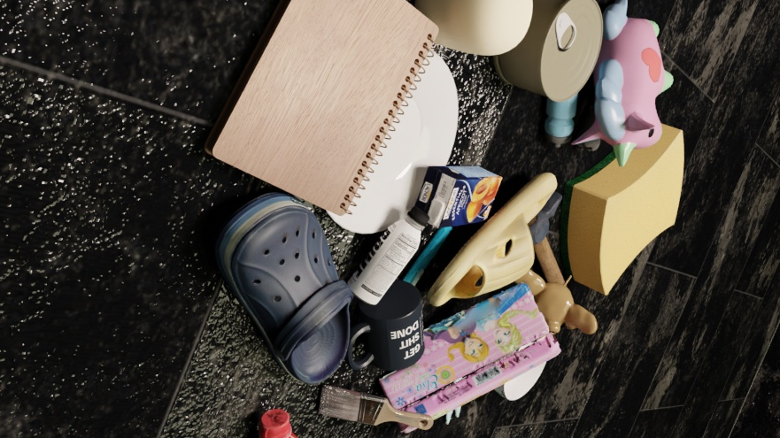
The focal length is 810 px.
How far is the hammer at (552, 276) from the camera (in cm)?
125.4
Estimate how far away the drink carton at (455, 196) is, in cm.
95.2
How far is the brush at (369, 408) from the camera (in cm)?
96.2
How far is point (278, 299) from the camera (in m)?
0.746
